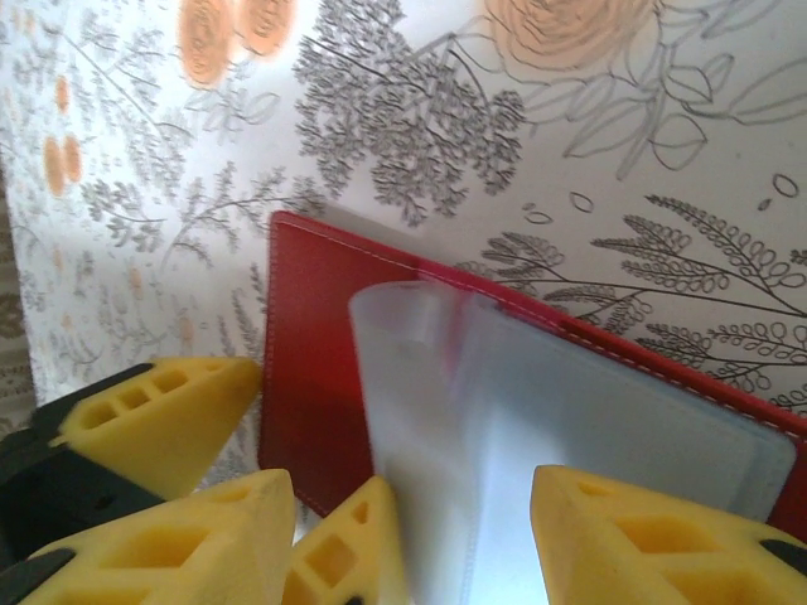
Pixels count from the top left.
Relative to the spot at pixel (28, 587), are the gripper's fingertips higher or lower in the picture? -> higher
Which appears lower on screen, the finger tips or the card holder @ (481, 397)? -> the finger tips
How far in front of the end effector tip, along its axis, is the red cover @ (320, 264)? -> 7.7 centimeters
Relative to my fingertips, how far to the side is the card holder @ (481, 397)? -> right by 1.7 centimeters
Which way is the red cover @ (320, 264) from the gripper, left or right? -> left
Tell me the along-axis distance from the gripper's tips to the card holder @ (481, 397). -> 2.7 centimeters
